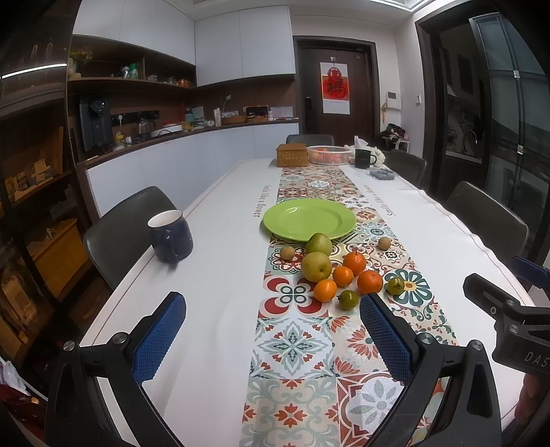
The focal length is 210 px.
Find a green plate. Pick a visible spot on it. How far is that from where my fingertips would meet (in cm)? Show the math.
Where the fingertips would meet: at (272, 289), depth: about 13.1 cm
Green plate: at (296, 219), depth: about 51.7 cm
Forward = object depth - fingertip depth = 51.7 - 13.1 = 38.6 cm
Right of the fingertips: about 5.9 cm
Down from the fingertips: about -7.0 cm
Straight-line distance = sqrt(forward^2 + right^2 + down^2) = sqrt(38.6^2 + 5.9^2 + (-7.0)^2) = 39.7 cm
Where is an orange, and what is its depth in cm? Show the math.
Position in the image: (325, 289)
Opposite edges: (316, 299), (334, 281)
Apparent span = sqrt((334 - 316)^2 + (299 - 281)^2) = 25 px
True span: about 3.7 cm
Depth = focal length * true span / apparent span = 210 * 3.7 / 25 = 31.1 cm
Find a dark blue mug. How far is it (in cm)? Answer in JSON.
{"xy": [168, 228], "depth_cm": 36.9}
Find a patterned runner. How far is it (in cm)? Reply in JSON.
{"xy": [321, 385], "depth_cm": 18.6}
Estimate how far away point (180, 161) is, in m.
1.42
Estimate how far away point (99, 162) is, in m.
0.69
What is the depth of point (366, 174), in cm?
90.2
